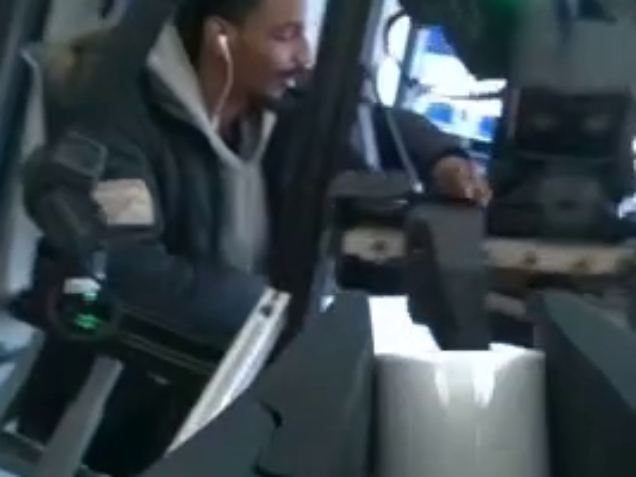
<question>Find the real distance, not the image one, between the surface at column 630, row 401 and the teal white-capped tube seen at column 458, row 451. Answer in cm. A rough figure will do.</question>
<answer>2cm</answer>
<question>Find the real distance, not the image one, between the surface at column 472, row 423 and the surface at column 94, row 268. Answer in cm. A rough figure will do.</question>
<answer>70cm</answer>
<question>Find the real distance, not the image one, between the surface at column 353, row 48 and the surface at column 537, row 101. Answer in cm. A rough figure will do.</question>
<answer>31cm</answer>
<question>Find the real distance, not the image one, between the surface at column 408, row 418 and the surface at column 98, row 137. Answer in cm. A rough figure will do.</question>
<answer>69cm</answer>
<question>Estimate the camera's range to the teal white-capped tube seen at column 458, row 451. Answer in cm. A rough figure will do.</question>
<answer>9cm</answer>
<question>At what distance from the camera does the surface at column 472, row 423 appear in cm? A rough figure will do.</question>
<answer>9cm</answer>
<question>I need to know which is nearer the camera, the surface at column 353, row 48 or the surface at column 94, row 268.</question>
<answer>the surface at column 353, row 48</answer>
